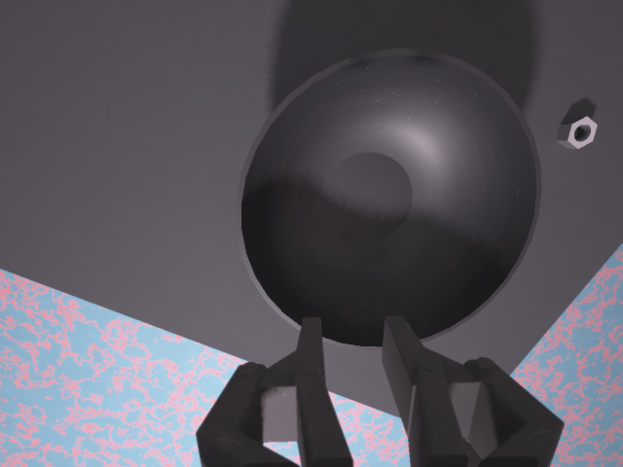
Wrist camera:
Prompt: Quick one: depth of the nut at (582, 133)?
Response: approx. 22.8 cm

Prompt: From this vantage point, how far off is the bowl at (388, 197)?
Response: approx. 23.3 cm

Prompt: From where this photo was taken, how far away is the point at (245, 199)?
Response: approx. 17.5 cm

Prompt: What's the 3D distance the nut at (582, 133) to the bowl at (388, 197)?
Response: approx. 14.8 cm

Prompt: Distance from camera: which is greater, the point at (345, 372) or the point at (136, 392)?
Response: the point at (136, 392)

Prompt: So how far is the point at (174, 191) from the point at (136, 392)?
Response: approx. 112.7 cm

Prompt: From the camera, how far is the point at (190, 209)?
Response: approx. 23.0 cm

